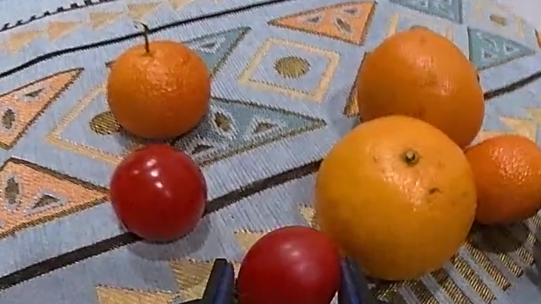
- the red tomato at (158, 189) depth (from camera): 133 mm.
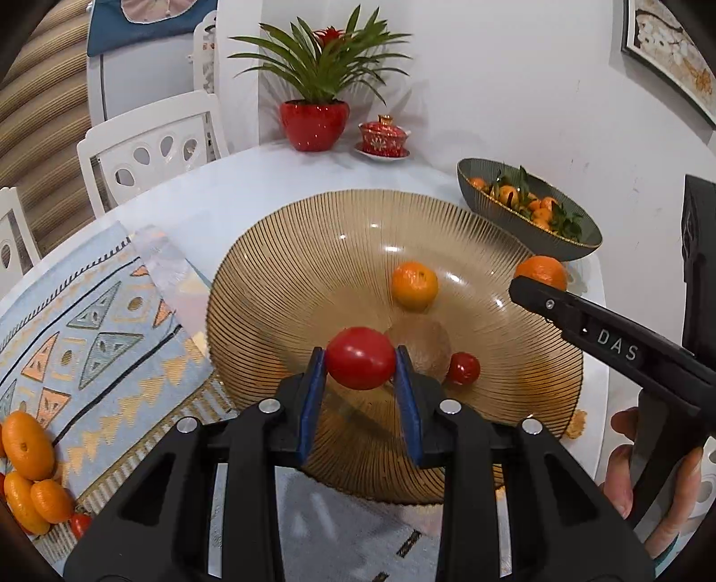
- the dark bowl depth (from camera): 286 mm.
